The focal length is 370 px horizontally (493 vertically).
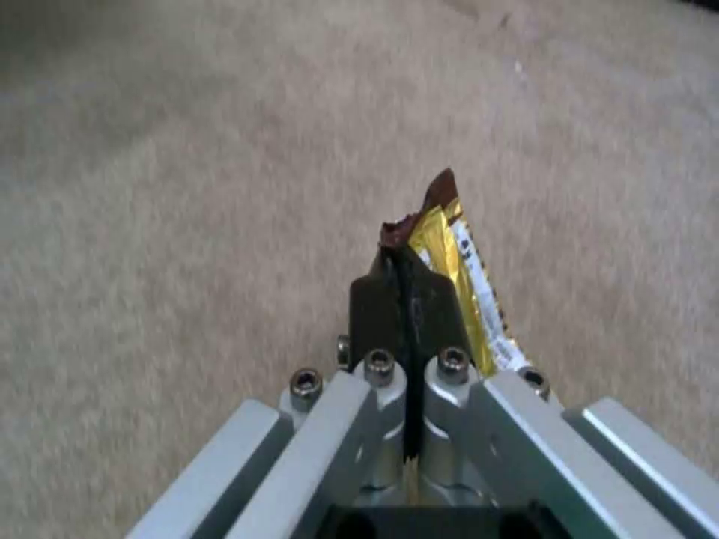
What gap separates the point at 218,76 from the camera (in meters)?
0.366

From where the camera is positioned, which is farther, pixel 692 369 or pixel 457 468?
pixel 692 369

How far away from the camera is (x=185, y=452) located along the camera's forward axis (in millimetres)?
170

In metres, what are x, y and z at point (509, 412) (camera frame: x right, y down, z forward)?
(0.029, 0.021, 0.072)

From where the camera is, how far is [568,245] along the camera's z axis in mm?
280

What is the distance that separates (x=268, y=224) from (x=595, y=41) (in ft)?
1.799

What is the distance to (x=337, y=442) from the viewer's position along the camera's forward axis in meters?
0.068

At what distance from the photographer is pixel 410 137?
34.2 cm

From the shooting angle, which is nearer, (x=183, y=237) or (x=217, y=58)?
(x=183, y=237)

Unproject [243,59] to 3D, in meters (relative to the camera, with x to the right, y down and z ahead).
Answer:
(-0.126, -0.170, 0.392)

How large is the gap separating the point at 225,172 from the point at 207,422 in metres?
0.158

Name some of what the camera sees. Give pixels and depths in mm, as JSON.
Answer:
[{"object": "gold foil wrapper", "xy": [460, 277], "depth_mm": 131}]

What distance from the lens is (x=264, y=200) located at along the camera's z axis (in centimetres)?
27.2

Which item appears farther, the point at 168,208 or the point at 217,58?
the point at 217,58

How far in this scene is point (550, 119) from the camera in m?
0.391

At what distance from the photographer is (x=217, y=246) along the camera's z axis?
0.242 meters

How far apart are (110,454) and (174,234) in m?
0.112

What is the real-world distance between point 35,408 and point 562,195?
0.371 m
